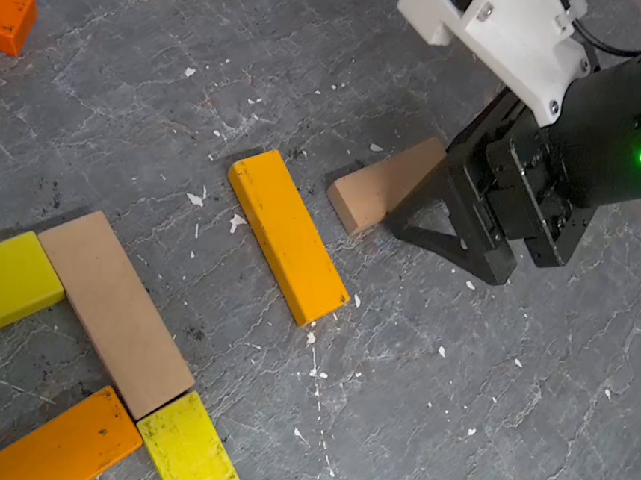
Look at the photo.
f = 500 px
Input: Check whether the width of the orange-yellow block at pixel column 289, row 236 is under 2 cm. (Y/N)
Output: N
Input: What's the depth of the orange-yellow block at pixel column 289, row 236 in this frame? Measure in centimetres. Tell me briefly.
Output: Estimated at 26.8 cm.
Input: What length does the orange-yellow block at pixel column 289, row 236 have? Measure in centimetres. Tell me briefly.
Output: It comes to about 9.0 cm.
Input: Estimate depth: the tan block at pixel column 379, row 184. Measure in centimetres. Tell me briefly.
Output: Approximately 30.4 cm.
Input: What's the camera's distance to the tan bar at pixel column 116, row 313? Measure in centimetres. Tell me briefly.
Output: 22.4 cm.
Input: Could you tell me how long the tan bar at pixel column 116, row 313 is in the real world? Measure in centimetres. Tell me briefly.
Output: My estimate is 8.8 cm.
